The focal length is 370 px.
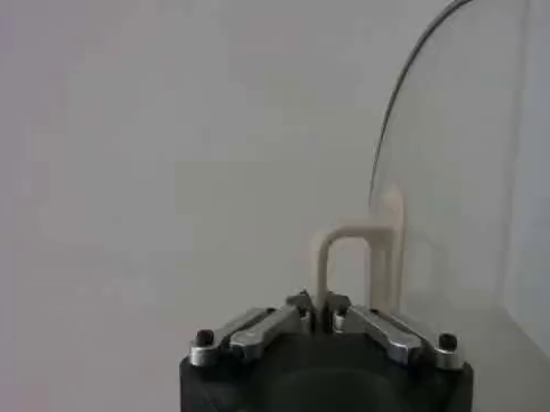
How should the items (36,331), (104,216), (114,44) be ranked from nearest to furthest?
(114,44)
(104,216)
(36,331)

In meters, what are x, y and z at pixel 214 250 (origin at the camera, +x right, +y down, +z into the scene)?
(-0.101, 0.075, 0.632)

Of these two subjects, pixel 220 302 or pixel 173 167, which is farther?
pixel 220 302

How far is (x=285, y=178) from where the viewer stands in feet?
1.920

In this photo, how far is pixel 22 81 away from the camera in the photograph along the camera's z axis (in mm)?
610

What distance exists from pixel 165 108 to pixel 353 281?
0.408 metres

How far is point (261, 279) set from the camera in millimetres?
633

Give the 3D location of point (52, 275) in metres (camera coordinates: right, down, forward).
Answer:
(-0.399, 0.126, 0.686)

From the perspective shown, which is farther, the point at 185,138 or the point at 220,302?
the point at 220,302

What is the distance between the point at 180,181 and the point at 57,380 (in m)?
0.483

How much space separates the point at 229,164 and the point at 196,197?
0.079m

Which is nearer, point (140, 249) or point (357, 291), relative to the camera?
point (357, 291)

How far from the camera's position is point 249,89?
1.831 ft

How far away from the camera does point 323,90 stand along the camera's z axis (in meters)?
0.545

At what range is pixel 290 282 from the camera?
0.626m

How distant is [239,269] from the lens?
0.634 meters

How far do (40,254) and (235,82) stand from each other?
1.525 ft

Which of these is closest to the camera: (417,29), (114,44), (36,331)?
(417,29)

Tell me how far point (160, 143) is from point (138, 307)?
0.981 ft

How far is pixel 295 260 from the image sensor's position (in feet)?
2.022

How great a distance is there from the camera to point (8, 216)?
66.9 centimetres

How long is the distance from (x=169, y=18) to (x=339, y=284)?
48.7 cm

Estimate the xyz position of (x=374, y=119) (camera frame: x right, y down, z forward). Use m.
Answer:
(0.150, -0.130, 0.545)
